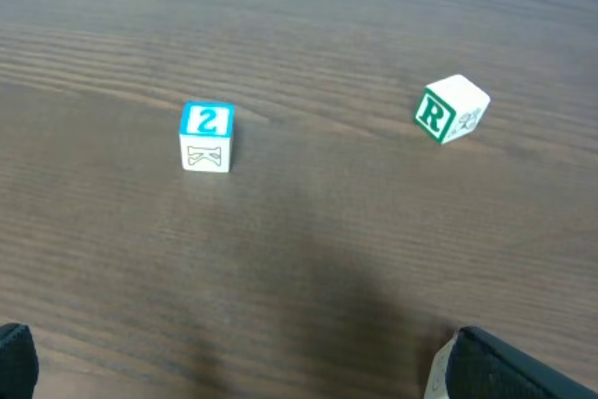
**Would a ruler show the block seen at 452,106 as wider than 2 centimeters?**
Yes.

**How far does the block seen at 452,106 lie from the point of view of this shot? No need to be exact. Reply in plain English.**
I'd estimate 28 centimeters.

